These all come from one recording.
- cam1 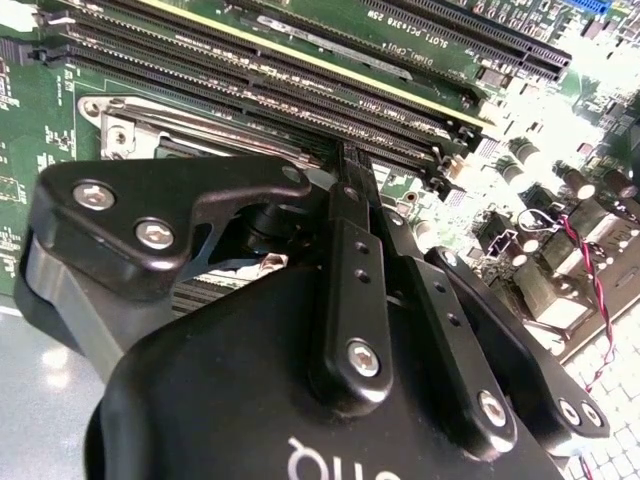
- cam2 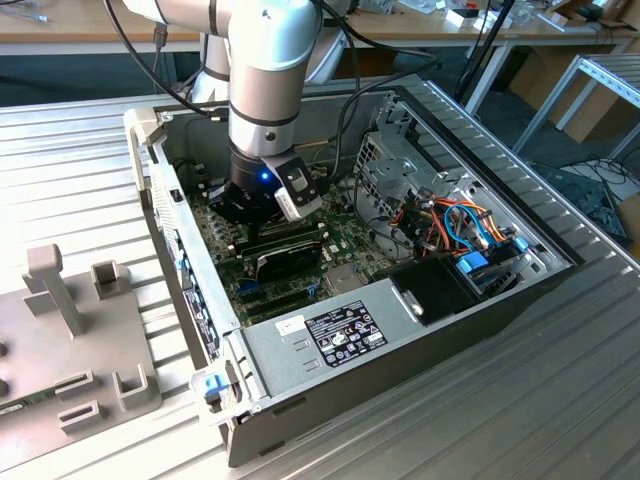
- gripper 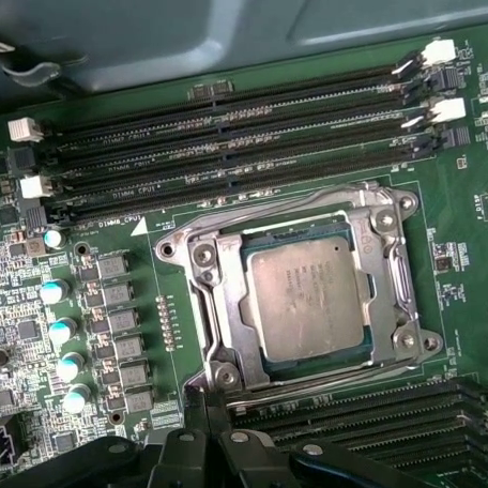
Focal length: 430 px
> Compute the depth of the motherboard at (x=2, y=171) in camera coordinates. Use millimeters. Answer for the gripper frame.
163 millimetres
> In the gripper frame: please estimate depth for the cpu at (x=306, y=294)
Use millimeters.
159 millimetres
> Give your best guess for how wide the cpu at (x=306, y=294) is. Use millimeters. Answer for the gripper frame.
42 millimetres
